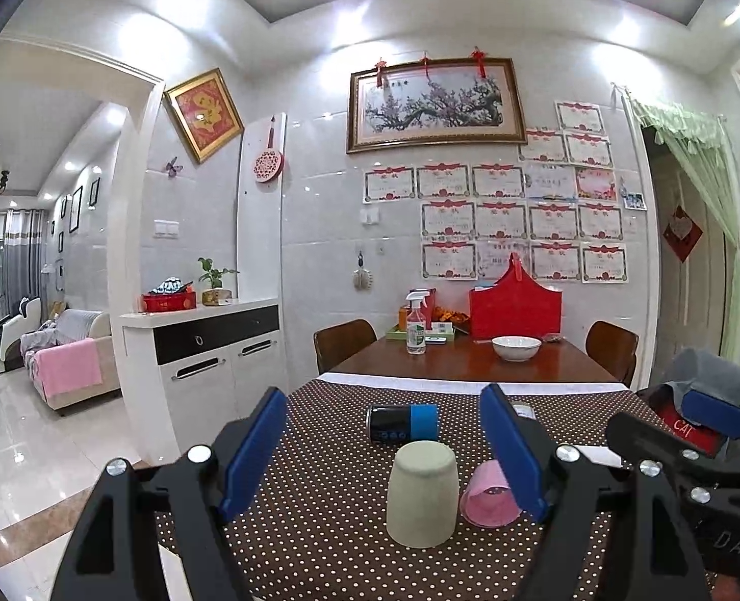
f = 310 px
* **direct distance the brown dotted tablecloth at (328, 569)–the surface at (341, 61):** 7.6 feet
